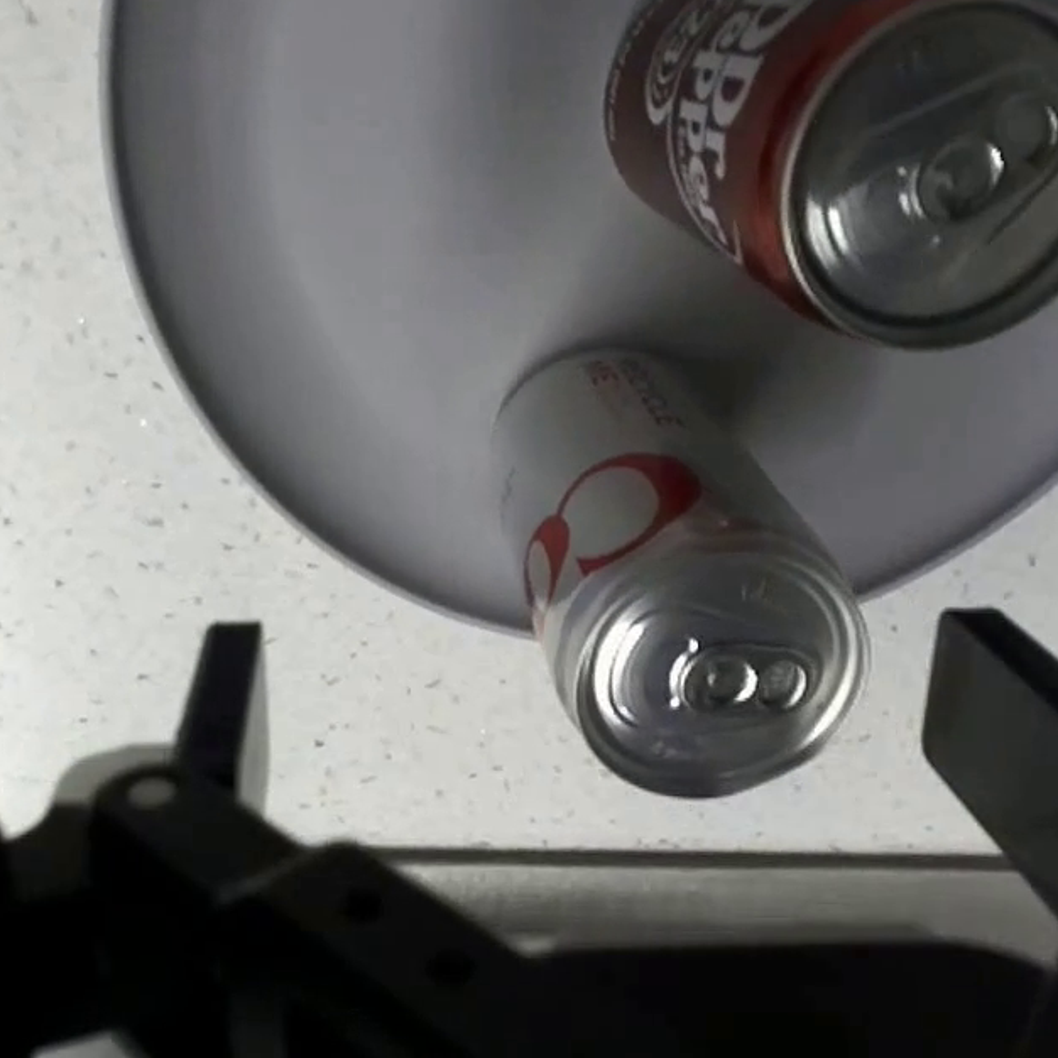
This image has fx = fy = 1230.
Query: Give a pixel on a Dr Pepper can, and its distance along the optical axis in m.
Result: 871,158, 0.18 m
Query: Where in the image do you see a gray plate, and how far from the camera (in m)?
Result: 321,237, 0.29 m
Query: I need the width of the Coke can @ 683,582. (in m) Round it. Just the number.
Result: 0.05
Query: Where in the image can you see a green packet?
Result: Not in view.
